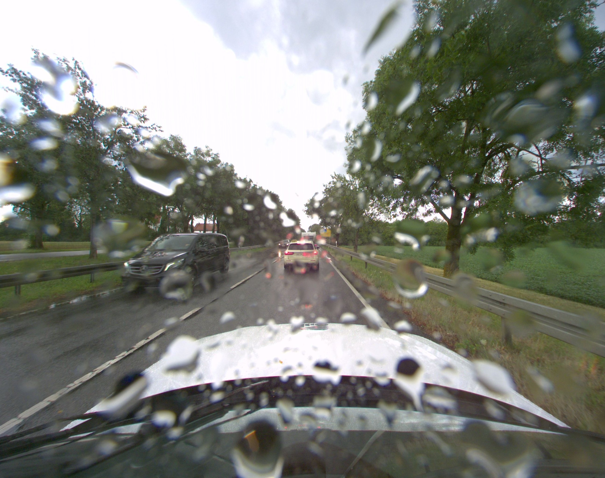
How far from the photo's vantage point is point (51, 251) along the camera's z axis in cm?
2233

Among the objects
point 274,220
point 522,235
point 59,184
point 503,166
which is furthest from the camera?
point 274,220

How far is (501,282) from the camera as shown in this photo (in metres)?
14.0

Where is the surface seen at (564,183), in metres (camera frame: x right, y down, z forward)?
(6.88, -1.42, 6.04)

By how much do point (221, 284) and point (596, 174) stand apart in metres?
10.0

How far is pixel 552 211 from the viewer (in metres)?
5.22

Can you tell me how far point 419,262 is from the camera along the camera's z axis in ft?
80.4

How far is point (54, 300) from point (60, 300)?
0.13 meters

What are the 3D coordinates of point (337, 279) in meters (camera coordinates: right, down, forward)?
(1.18, 1.56, 8.56)

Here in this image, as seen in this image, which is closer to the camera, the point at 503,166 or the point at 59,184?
the point at 503,166

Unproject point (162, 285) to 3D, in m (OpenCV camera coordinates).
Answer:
(-4.68, 1.53, 7.33)

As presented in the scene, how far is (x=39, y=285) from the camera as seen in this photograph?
7100 millimetres

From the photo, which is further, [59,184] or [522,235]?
[59,184]

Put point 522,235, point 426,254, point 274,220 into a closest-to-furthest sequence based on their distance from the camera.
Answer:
point 522,235 < point 426,254 < point 274,220

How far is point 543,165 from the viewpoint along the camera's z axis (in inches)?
254

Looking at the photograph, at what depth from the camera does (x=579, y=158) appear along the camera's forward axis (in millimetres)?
5114

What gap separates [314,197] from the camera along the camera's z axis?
4390 centimetres

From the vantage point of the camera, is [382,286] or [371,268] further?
[371,268]

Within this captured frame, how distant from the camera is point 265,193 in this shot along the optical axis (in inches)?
1472

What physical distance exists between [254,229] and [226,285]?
31226mm

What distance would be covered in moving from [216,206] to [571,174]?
32.0 metres

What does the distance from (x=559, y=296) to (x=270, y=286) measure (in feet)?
44.7

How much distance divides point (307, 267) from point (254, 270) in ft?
9.20
